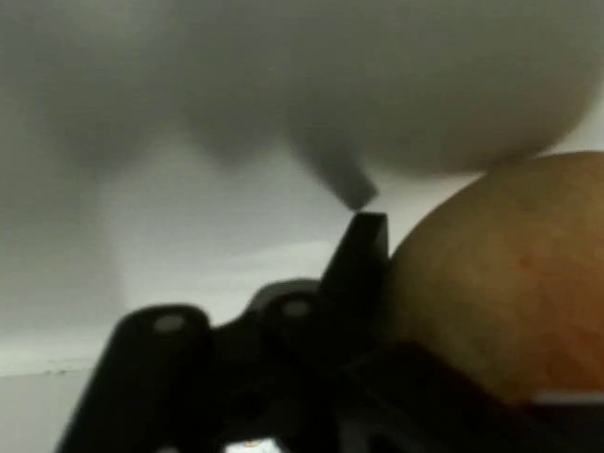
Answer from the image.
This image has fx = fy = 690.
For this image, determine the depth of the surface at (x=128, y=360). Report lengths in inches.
Estimated at 4.0 inches.

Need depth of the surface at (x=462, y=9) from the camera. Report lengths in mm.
Approximately 99 millimetres.

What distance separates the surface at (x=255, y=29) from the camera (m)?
0.091 metres.

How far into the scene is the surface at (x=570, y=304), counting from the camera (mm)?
Close to 110 millimetres.

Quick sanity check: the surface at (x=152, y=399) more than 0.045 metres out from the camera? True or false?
true

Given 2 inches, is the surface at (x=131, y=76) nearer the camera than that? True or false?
false

